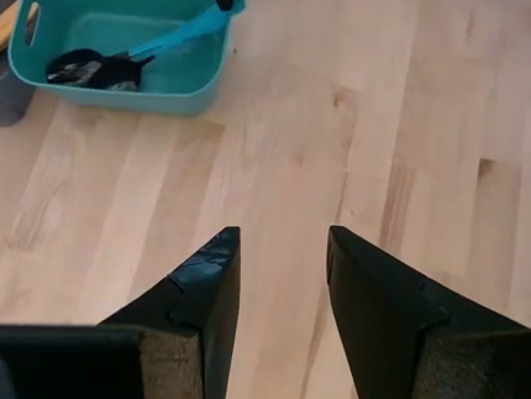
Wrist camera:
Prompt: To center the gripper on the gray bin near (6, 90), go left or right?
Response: For the gray bin near (6, 90), it's left.

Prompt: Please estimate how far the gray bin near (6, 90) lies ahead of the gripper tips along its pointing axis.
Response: About 13 inches.

